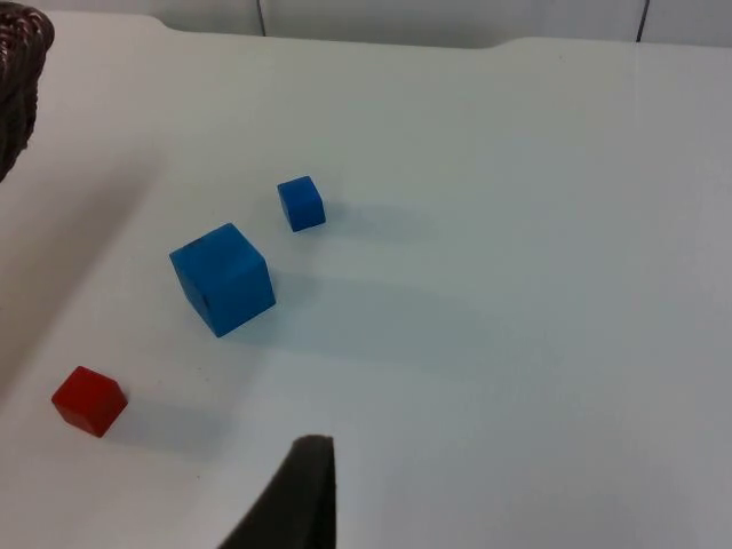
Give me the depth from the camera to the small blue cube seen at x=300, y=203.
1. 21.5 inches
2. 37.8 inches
1. 21.5 inches
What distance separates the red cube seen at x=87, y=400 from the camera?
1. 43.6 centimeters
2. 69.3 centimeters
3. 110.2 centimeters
1. 43.6 centimeters
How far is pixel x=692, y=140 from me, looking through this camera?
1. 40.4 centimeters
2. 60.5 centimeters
2. 60.5 centimeters
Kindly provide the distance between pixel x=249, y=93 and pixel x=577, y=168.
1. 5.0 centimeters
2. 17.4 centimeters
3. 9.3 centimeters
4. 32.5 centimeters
4. 32.5 centimeters
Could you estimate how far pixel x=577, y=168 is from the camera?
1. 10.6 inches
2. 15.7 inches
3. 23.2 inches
3. 23.2 inches
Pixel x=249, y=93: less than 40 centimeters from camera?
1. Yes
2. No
2. No
